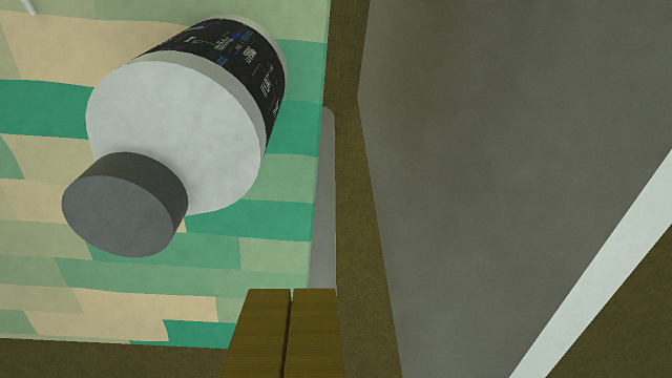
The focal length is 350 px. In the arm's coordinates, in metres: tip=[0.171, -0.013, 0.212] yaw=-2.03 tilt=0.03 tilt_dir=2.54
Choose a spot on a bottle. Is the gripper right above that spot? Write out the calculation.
Bottle: at (176, 134)
Where the gripper would land: (317, 87)
Error right in the image ~ -0.040 m
Error up in the image ~ 0.025 m (measured in the arm's xy plane; from this camera angle, the point appears below the landing spot)
Image right, in the arm's axes = (cos(yaw), sin(yaw)) = (cos(-2.03), sin(-2.03)) = (-0.443, -0.896)
Image up, in the arm's axes = (-sin(yaw), cos(yaw)) = (0.896, -0.443)
Move = error right * image right + error up * image up = -0.040 * (-0.443, -0.896) + 0.025 * (0.896, -0.443) = (0.040, 0.025) m
Goal = tip + move = (0.171, -0.013) + (0.040, 0.025) = (0.211, 0.012) m
Length of the move = sqrt(0.040**2 + 0.025**2) = 0.047 m
Lined up (within 0.02 m)? 0.047 >= 0.02, so no
